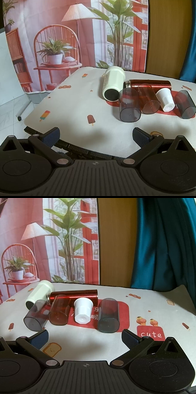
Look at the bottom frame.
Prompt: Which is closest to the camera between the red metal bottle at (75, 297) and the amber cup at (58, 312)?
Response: The amber cup is nearer.

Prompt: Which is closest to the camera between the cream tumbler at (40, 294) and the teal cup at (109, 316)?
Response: The teal cup is nearer.

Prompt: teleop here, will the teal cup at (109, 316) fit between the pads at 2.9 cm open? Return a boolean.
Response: False

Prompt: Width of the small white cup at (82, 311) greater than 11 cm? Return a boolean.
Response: False

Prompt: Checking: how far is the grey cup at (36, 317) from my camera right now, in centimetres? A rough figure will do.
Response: 31 cm from the camera.

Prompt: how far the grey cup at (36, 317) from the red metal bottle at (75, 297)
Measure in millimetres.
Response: The distance is about 161 mm.

